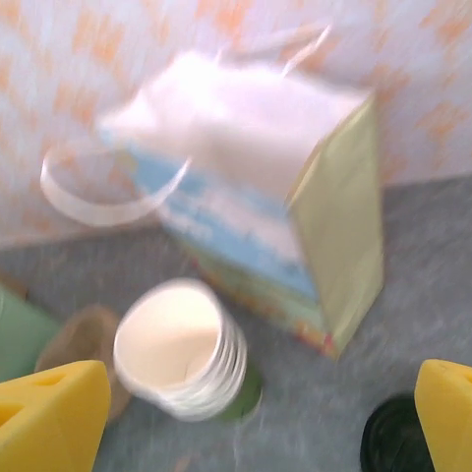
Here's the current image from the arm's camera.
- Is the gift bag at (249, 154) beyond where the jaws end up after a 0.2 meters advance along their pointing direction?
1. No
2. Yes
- 2
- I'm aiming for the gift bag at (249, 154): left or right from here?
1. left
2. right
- 1
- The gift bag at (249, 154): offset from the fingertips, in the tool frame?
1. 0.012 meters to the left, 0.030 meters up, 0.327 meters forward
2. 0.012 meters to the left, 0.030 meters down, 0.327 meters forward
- 2
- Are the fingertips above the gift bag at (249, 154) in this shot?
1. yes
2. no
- 2
